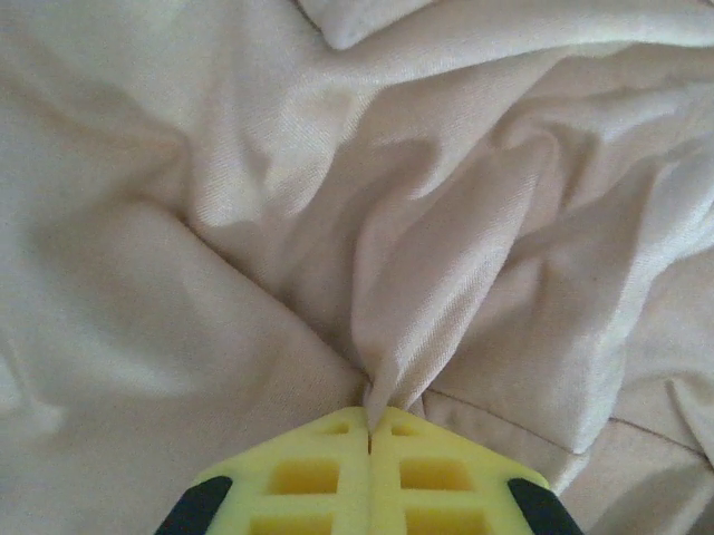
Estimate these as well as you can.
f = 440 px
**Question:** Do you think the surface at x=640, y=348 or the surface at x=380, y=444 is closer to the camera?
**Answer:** The surface at x=380, y=444

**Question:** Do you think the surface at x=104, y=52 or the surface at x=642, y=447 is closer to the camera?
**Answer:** The surface at x=104, y=52

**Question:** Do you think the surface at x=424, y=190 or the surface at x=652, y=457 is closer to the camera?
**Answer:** The surface at x=424, y=190

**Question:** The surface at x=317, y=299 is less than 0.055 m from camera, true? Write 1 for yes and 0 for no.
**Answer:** 0

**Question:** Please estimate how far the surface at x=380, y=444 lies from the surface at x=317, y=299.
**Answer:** ~0.033 m

